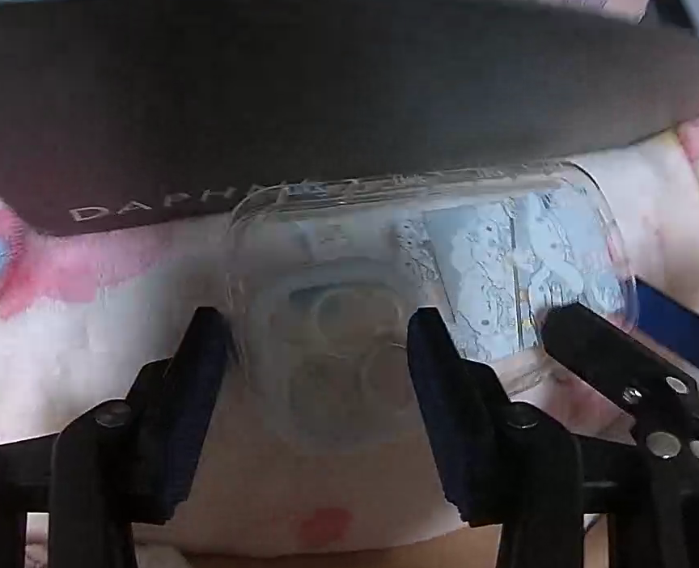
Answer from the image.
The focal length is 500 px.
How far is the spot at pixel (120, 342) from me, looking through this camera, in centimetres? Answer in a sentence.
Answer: The distance between the lens and the spot at pixel (120, 342) is 12.4cm.
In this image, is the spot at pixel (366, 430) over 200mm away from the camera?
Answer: Nope
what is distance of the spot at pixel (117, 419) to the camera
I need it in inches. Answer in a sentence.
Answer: The distance from the camera to the spot at pixel (117, 419) is 3.0in.
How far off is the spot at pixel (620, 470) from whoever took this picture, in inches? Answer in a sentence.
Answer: From the viewpoint of this photo, the spot at pixel (620, 470) is 2.8in away.
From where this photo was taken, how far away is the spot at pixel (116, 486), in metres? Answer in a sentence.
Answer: The spot at pixel (116, 486) has a depth from the camera of 0.068m.
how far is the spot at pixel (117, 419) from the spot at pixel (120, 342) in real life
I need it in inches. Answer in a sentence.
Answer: Taking depth into account, the spot at pixel (120, 342) and the spot at pixel (117, 419) are 2.1in apart.
